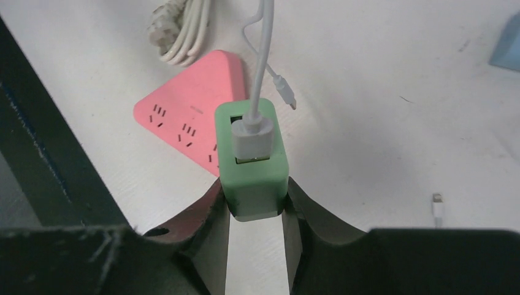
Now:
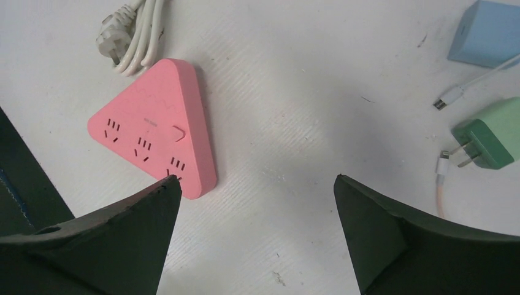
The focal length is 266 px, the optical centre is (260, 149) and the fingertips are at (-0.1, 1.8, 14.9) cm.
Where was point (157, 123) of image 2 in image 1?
[203, 111]
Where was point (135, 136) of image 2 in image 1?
[180, 122]
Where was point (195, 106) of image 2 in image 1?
[240, 96]
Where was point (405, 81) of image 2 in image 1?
[444, 83]
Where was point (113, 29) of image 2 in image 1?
[164, 20]
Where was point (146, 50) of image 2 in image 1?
[194, 41]
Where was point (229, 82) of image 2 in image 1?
[270, 76]
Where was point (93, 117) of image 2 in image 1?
[140, 102]
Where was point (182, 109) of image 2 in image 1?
[229, 98]
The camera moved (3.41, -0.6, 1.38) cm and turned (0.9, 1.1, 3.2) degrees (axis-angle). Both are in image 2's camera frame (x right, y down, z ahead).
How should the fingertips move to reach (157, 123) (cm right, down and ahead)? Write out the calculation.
In image 1: (203, 111)
Lens distortion: small
Corrected for the turn = (203, 111) rotated by (-0.9, -1.1, -3.2) degrees = (196, 118)
Disparity in x = 196 - 157 = 39 px
Pixels from centre = 196 - 260 = -64 px
Depth = (focal length * move right - pixels from centre * move ahead) / disparity = (266 * 3.41 - (-64) * 1.38) / 39 = (907.06 - (-88.32)) / 39 = 995.38 / 39 = 25.5 cm
Right of the camera ~ -10.0 cm
Down from the camera ~ -2.6 cm
From the fingertips = (right, down, depth) - fingertips = (-10.0, -2.6, 25.5) - (-0.1, 1.8, 14.9) = (-9.9, -4.4, 10.6) cm
Would closing now pinch that exact spot? no
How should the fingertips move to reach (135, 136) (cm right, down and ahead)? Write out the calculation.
In image 1: (180, 122)
Lens distortion: small
Corrected for the turn = (180, 122) rotated by (-0.9, -1.1, -3.2) degrees = (173, 131)
Disparity in x = 173 - 135 = 38 px
Pixels from centre = 173 - 260 = -87 px
Depth = (focal length * move right - pixels from centre * move ahead) / disparity = (266 * 3.41 - (-87) * 1.38) / 38 = (907.06 - (-120.06)) / 38 = 1027.12 / 38 = 27.0 cm
Right of the camera = (x - centre x) * depth / focal length = (135 - 260) * 27.0 / 266 = -12.7 cm
Down from the camera = (y - centre y) * depth / focal length = (136 - 149) * 27.0 / 266 = -1.3 cm
From the fingertips = (right, down, depth) - fingertips = (-12.7, -1.3, 27.0) - (-0.1, 1.8, 14.9) = (-12.6, -3.1, 12.1) cm
Would closing now pinch that exact spot? no
